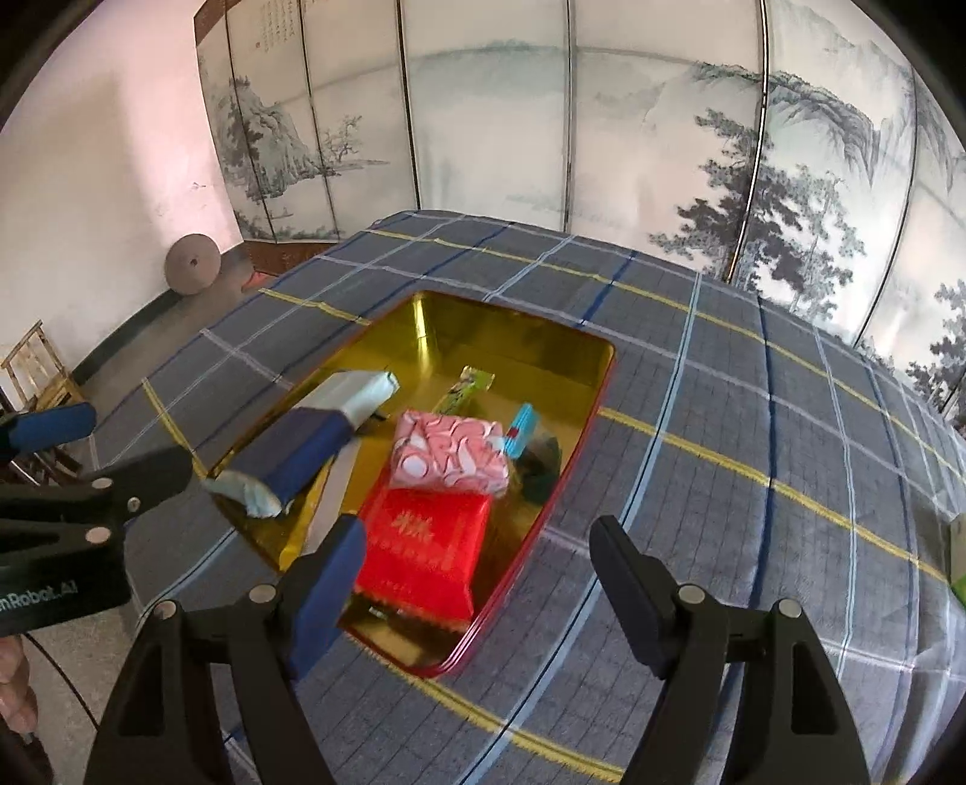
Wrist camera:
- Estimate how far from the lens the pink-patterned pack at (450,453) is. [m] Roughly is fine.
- About 0.15 meters.
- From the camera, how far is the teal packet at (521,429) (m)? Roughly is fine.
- About 0.20 meters.
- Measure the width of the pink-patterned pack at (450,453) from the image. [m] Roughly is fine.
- About 0.03 meters.
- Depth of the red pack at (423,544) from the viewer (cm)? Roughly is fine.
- About 14 centimeters.
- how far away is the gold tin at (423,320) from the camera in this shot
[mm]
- About 320 millimeters.
